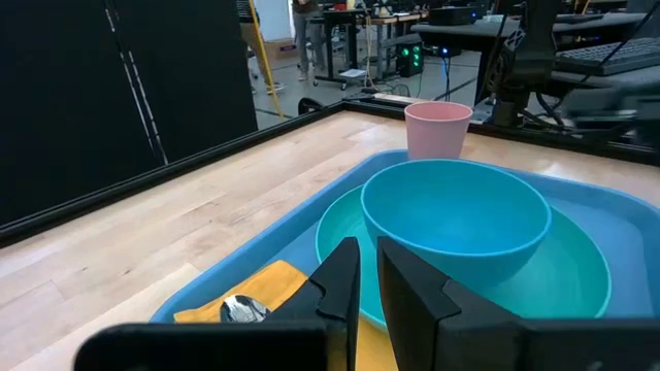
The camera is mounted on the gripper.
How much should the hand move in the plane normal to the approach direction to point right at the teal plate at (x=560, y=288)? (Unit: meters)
0.186 right; 0.122 down
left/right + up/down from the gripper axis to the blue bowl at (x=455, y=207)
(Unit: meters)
0.116 right; 0.080 down
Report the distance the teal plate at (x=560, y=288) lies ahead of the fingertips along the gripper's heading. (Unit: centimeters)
14.4
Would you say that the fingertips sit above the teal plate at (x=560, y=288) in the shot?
yes
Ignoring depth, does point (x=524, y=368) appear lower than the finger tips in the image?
yes
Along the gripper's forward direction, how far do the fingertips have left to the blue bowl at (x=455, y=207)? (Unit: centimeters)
22.2
